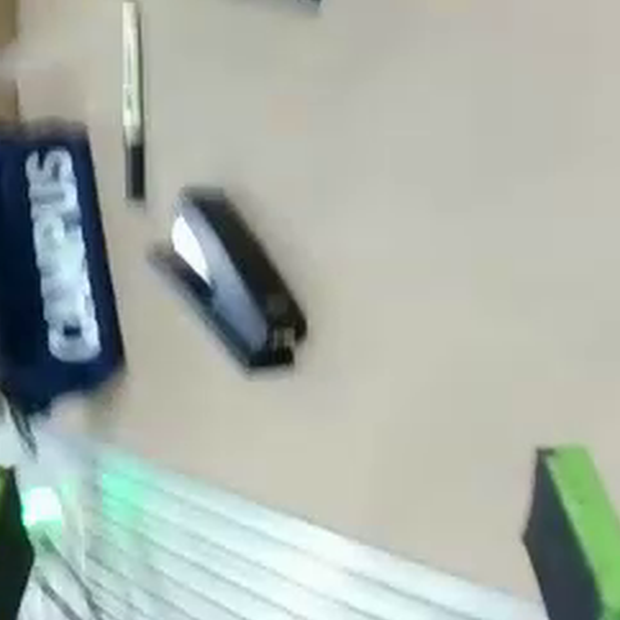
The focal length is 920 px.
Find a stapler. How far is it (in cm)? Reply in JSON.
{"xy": [211, 257], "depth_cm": 51.8}
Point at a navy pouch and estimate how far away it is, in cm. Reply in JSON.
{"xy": [34, 236], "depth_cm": 65.9}
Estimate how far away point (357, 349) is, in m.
0.46
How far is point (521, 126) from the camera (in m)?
0.38
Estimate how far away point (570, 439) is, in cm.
37.1
